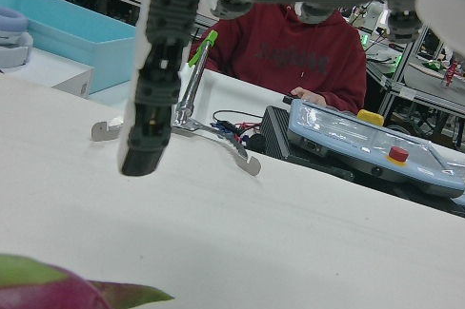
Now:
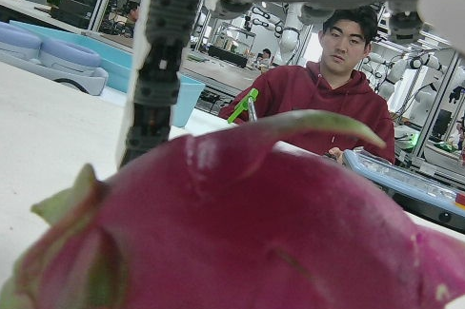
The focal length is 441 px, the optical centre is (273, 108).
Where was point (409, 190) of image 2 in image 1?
[342, 147]
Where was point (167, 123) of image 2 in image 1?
on the gripper
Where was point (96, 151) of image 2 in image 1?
out of view
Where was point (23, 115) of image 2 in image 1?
out of view
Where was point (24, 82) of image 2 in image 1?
out of view
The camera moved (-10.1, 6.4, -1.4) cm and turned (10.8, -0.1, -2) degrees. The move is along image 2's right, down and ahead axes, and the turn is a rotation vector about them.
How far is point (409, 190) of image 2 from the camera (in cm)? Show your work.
Same point in image 1: (342, 147)
Lens distortion: small
Corrected for the turn = (342, 147) rotated by (-10.8, 0.1, 2) degrees = (342, 236)
Parallax in x = 342 - 409 = -67 px
Pixels from centre = 342 - 273 = 69 px
Depth = (focal length · move right - pixels from centre · move ahead) / parallax = (441 · (-10.1) - 69 · (-1.4)) / (-67) = (-4454.1 - (-96.6)) / (-67) = -4357.5 / (-67) = 65.0 cm
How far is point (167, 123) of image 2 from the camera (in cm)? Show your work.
Same point in image 1: it moves with the camera, so can't triangulate
Estimated depth ≈ 13.9 cm
